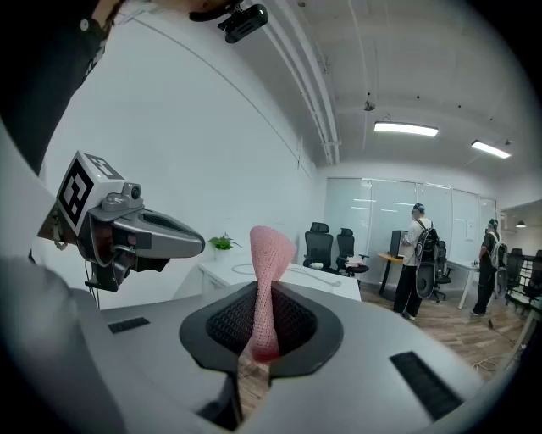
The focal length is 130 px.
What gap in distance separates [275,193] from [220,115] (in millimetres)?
985

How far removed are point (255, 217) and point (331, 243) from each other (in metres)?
1.592

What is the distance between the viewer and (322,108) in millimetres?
1465

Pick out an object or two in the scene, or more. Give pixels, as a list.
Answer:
- cloth [268,254]

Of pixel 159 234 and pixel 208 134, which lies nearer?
pixel 159 234

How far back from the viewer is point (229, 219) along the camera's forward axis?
0.967m

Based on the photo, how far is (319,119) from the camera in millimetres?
1611

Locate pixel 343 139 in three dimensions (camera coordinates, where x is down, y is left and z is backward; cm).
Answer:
(-211.8, -195.3, -279.0)

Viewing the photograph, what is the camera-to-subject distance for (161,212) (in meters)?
0.559

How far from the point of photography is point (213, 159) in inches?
31.48

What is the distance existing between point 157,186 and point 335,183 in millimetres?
3368

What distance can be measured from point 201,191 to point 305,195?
6.836 feet

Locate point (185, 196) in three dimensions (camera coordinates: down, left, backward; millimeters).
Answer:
(-138, 491, -672)

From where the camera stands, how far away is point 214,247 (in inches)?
32.29

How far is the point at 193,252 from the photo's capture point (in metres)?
0.141

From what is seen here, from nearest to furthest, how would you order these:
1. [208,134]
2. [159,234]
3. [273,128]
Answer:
[159,234], [208,134], [273,128]

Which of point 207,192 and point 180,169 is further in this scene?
point 207,192

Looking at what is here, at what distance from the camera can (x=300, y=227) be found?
2401 millimetres
